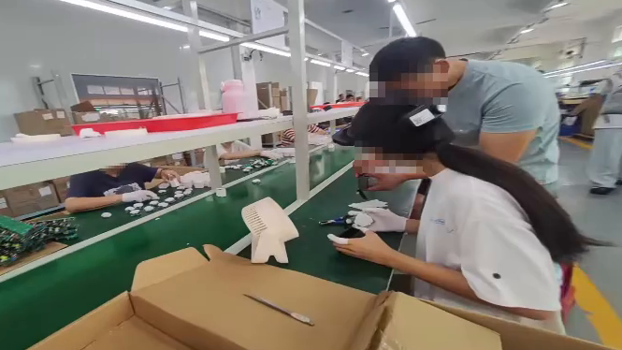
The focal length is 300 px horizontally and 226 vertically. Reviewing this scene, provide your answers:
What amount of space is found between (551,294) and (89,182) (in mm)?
1536

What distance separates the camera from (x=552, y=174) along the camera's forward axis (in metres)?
1.29

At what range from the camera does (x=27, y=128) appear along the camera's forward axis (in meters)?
2.33

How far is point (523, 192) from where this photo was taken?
67.7cm

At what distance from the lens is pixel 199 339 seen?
0.45 m

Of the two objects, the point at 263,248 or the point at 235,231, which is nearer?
the point at 263,248

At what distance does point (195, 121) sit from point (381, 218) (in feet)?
2.15

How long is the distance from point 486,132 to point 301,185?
1.990 ft

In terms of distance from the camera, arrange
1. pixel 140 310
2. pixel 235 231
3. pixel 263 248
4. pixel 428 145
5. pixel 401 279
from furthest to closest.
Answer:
pixel 235 231, pixel 401 279, pixel 428 145, pixel 263 248, pixel 140 310

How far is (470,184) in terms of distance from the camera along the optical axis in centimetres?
67.0

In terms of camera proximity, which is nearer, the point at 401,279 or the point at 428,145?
the point at 428,145

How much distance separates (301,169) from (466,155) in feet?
2.04

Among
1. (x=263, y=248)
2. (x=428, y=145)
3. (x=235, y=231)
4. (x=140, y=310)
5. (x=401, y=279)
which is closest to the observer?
(x=140, y=310)

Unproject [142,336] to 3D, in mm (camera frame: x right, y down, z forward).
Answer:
(-290, 381, 465)

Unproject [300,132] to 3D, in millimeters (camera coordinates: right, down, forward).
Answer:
(-46, -216, 1175)

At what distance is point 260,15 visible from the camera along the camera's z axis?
1191 millimetres

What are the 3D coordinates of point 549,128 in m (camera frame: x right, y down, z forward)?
(0.692, -0.191, 1.197)

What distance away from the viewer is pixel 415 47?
953 mm

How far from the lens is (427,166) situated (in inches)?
31.67

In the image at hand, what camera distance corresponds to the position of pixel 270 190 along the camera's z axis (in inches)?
269.57

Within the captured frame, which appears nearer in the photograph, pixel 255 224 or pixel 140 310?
pixel 140 310

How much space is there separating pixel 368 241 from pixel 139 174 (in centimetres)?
127.5

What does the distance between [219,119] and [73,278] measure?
3.043ft
